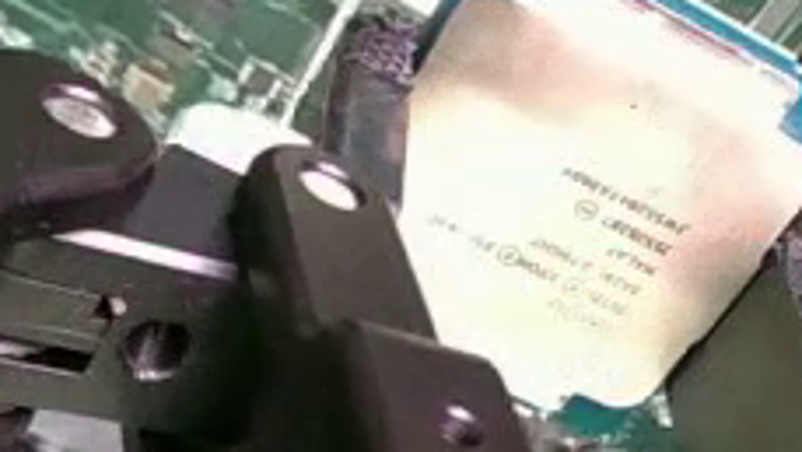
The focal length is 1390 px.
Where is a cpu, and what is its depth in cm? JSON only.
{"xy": [618, 201], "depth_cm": 14.7}
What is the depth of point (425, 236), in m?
0.15
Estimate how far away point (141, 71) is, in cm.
24.8
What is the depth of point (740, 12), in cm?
23.7
